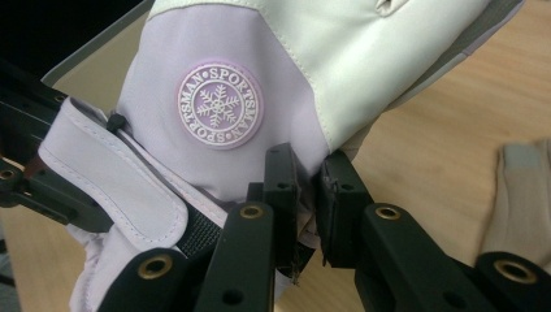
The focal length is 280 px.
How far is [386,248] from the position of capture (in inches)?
2.32

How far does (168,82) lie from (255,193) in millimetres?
47

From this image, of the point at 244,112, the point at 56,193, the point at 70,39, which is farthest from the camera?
the point at 70,39

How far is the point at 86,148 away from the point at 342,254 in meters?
0.11

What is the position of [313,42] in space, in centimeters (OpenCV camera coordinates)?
(1.3, -3.7, 9.0)

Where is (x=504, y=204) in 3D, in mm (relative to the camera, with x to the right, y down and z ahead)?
(169, 35, 205)

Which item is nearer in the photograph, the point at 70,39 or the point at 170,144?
the point at 170,144

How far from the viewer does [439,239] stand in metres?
0.21

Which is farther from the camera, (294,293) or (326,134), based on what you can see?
(294,293)

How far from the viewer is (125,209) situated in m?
0.10

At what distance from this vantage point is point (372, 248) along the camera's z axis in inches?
2.61

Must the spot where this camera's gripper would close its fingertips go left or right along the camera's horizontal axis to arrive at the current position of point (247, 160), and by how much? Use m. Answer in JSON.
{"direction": "left", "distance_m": 0.018}

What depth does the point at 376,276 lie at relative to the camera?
69 millimetres

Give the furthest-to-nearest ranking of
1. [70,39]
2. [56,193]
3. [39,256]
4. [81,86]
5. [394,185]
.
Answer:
[70,39], [81,86], [39,256], [394,185], [56,193]

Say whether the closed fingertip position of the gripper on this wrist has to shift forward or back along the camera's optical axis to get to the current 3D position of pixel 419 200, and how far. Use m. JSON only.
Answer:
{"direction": "forward", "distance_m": 0.116}

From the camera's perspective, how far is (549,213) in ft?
0.64

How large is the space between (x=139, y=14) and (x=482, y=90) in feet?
1.35

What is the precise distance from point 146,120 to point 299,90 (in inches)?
2.17

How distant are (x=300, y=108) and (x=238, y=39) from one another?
3.0 centimetres

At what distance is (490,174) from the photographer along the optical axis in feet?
0.73

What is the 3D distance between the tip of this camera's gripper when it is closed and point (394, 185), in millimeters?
160

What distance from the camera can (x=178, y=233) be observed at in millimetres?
97

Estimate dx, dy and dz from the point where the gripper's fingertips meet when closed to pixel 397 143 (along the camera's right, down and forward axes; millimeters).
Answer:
(105, -20, 149)

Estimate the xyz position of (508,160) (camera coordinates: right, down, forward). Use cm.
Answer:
(18.1, 0.3, 21.6)

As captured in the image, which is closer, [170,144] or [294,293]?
[170,144]

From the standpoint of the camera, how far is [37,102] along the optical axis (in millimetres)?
150

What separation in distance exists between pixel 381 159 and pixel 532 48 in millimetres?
192
